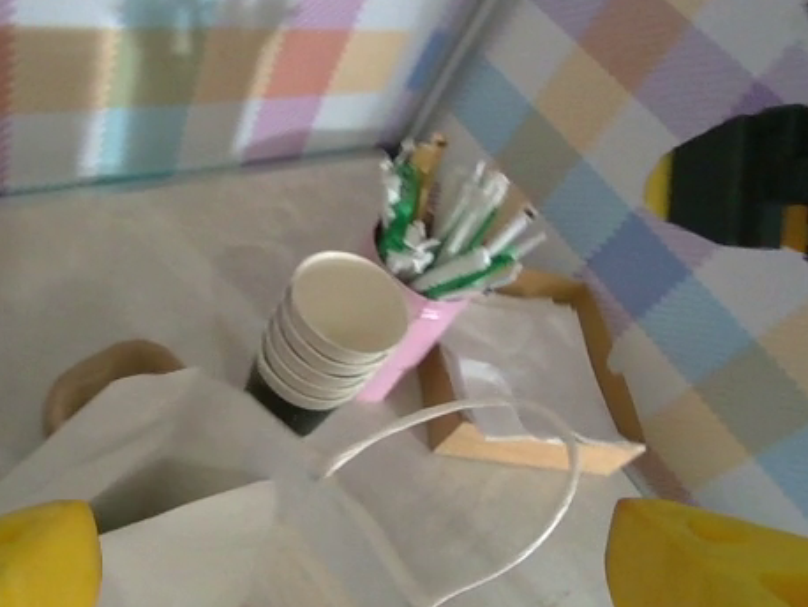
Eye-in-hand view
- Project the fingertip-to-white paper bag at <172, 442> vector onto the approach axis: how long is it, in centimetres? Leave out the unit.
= 19.6
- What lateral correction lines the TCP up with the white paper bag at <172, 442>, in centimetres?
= 8.4 left
